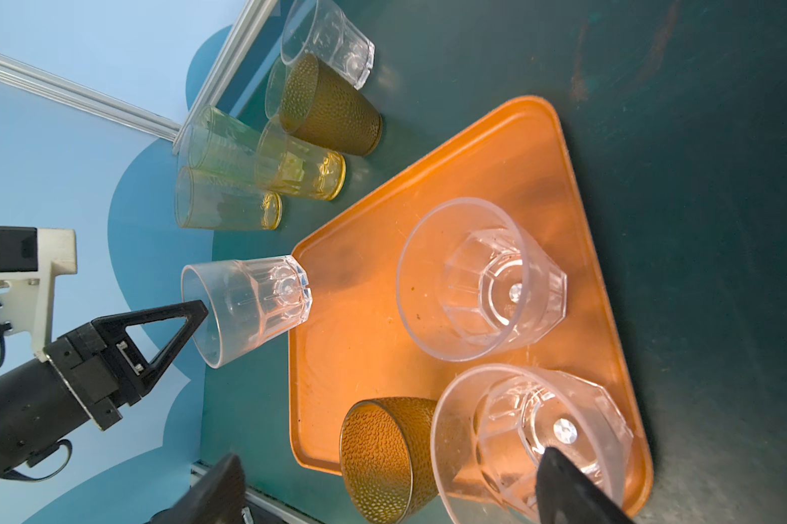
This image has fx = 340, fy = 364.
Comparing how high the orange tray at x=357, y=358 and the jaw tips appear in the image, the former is higher.
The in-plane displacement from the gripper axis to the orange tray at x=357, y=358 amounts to 25 millimetres to the left and 157 millimetres down.
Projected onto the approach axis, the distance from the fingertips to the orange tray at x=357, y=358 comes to 235 millimetres.
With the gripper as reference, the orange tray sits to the left.
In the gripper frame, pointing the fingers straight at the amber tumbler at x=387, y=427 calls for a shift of 5 millimetres to the right and 105 millimetres down.
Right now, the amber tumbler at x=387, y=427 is 148 millimetres from the gripper tips.
